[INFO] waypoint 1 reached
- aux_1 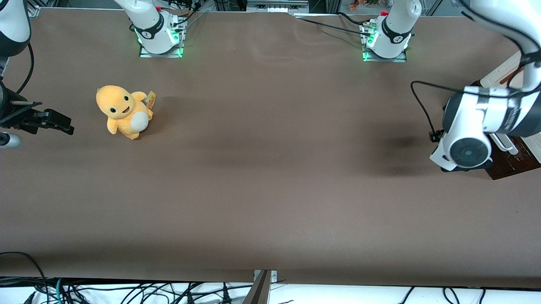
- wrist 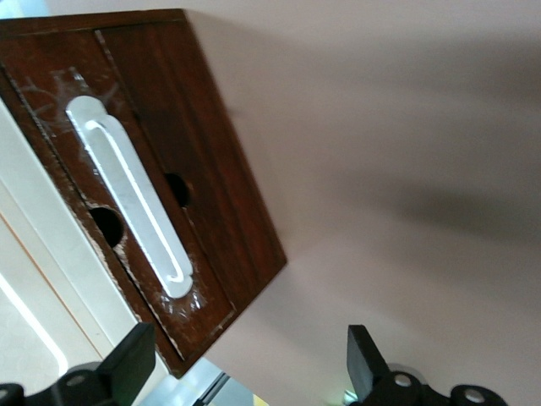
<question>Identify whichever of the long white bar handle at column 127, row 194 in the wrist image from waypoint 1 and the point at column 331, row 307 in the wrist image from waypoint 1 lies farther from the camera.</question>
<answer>point at column 331, row 307 in the wrist image from waypoint 1</answer>
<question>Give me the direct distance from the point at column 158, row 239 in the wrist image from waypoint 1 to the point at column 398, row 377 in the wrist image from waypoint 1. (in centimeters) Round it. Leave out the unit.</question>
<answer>26</answer>
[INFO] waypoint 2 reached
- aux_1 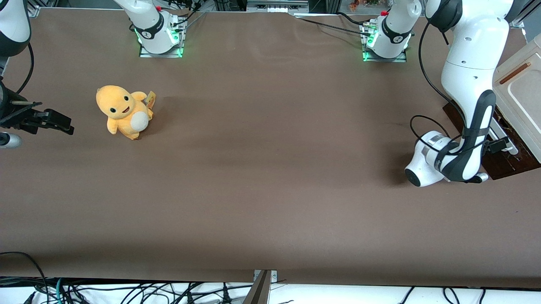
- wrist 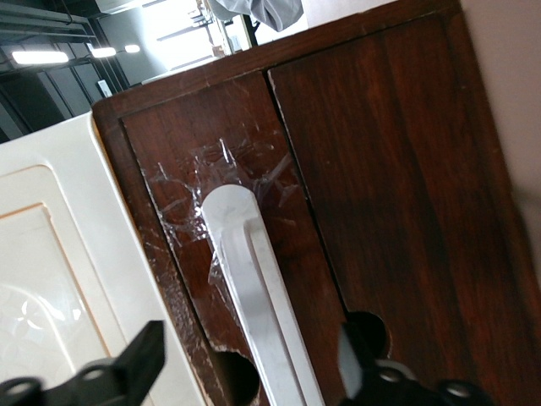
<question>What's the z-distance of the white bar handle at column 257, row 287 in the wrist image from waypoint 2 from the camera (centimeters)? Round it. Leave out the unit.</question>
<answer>16</answer>
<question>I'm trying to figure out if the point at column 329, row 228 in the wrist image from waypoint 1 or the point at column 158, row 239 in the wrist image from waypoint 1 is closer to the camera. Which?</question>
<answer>point at column 158, row 239 in the wrist image from waypoint 1</answer>
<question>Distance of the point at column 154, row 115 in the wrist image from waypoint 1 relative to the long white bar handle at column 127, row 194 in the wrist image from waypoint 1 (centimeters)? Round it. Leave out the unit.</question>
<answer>9</answer>
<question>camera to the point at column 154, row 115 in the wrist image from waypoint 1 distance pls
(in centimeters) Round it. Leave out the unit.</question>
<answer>33</answer>
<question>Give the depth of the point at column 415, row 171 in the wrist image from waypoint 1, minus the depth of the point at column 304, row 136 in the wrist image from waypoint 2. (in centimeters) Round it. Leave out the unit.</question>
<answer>13</answer>
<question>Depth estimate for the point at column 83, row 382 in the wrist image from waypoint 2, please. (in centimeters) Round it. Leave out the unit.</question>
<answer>10</answer>
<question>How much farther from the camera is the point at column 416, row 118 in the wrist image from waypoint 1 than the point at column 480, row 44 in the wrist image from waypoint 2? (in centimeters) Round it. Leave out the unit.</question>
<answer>11</answer>
